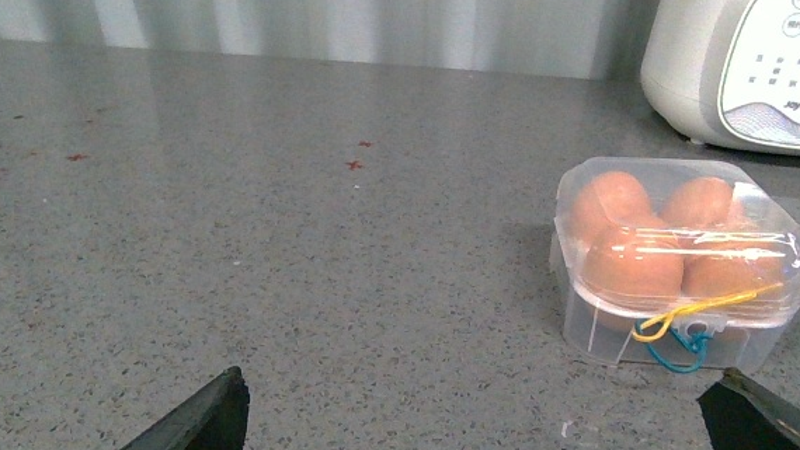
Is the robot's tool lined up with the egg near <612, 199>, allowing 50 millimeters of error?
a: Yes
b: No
b: No
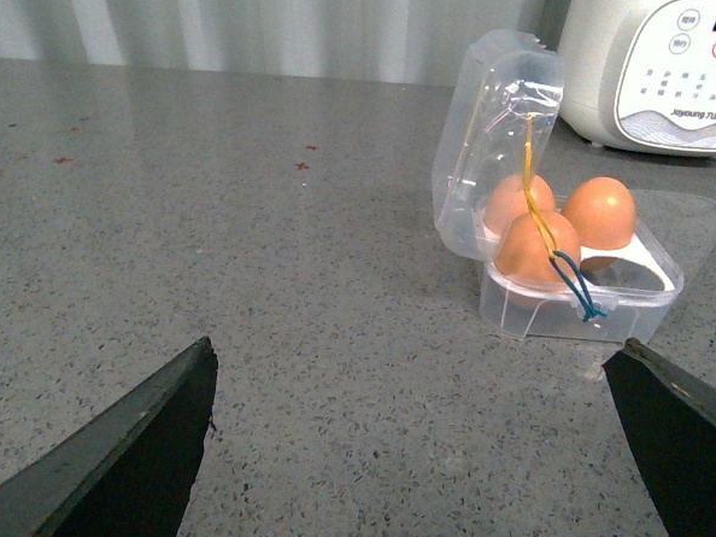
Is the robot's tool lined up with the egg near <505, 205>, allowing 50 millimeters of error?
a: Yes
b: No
b: No
